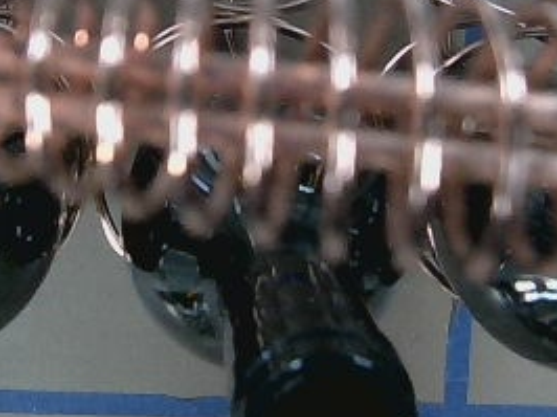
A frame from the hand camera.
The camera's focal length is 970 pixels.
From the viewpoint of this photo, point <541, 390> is 0.428 m away.
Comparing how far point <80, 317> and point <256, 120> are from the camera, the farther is point <80, 317>.
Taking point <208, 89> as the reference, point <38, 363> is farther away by 0.322 m.
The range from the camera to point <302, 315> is 0.165 m.
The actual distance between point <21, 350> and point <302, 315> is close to 0.266 m.
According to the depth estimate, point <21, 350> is 0.404 m from the camera.
